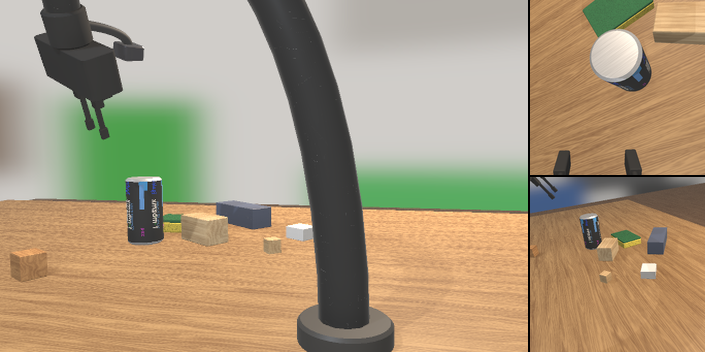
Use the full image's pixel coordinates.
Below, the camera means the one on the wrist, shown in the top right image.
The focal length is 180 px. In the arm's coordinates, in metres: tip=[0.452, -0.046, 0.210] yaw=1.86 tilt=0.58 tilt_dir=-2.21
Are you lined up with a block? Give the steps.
Block: pixel (687, 22)
Spot straight below the gripper: (641, 129)
Error right in the image ~ 0.080 m
Error up in the image ~ 0.156 m
Image right, in the arm's axes = (cos(yaw), sin(yaw)) = (cos(1.86), sin(1.86)) = (-0.285, 0.958)
Image up, in the arm's axes = (-sin(yaw), cos(yaw)) = (-0.958, -0.285)
Move = error right * image right + error up * image up = 0.080 * (-0.285, 0.958) + 0.156 * (-0.958, -0.285) = (-0.172, 0.032) m
New position = tip + move = (0.452, -0.046) + (-0.172, 0.032) = (0.280, -0.014) m
Distance to move = sqrt((-0.172)**2 + 0.032**2) = 0.175 m
Lined up (within 0.02 m)? 0.175 >= 0.02, so no
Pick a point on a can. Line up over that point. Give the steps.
Can: pixel (620, 60)
Spot straight below the gripper: (641, 129)
Error right in the image ~ -0.002 m
Error up in the image ~ 0.088 m
Image right, in the arm's axes = (cos(yaw), sin(yaw)) = (cos(1.86), sin(1.86)) = (-0.285, 0.958)
Image up, in the arm's axes = (-sin(yaw), cos(yaw)) = (-0.958, -0.285)
Move = error right * image right + error up * image up = -0.002 * (-0.285, 0.958) + 0.088 * (-0.958, -0.285) = (-0.084, -0.027) m
New position = tip + move = (0.452, -0.046) + (-0.084, -0.027) = (0.368, -0.073) m
Distance to move = sqrt((-0.084)**2 + (-0.027)**2) = 0.088 m
Lined up before the move (within 0.02 m)? 0.088 >= 0.02, so no
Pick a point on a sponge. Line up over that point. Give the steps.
Sponge: pixel (619, 7)
Spot straight below the gripper: (641, 129)
Error right in the image ~ -0.024 m
Error up in the image ~ 0.216 m
Image right, in the arm's axes = (cos(yaw), sin(yaw)) = (cos(1.86), sin(1.86)) = (-0.285, 0.958)
Image up, in the arm's axes = (-sin(yaw), cos(yaw)) = (-0.958, -0.285)
Move = error right * image right + error up * image up = -0.024 * (-0.285, 0.958) + 0.216 * (-0.958, -0.285) = (-0.200, -0.085) m
New position = tip + move = (0.452, -0.046) + (-0.200, -0.085) = (0.252, -0.131) m
Distance to move = sqrt((-0.200)**2 + (-0.085)**2) = 0.217 m
Lined up before the move (within 0.02 m)? 0.217 >= 0.02, so no
